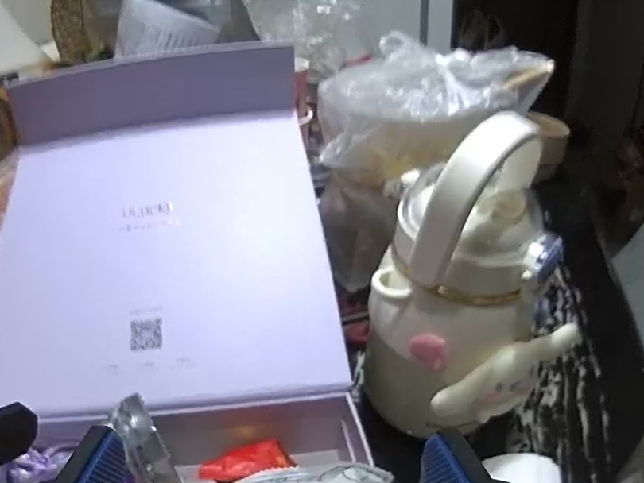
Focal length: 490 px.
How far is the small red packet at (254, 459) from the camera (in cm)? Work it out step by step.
Physical size: about 4.5 cm
Edges: (200, 474), (285, 451)
Size in the image = sqrt((285 - 200)^2 + (474 - 451)^2) = 88 px
Distance from the camera = focal length * physical size / size in the image = 490 * 4.5 / 88 = 25.1 cm
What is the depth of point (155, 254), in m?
0.297
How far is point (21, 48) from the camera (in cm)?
44.7
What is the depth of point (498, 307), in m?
0.223
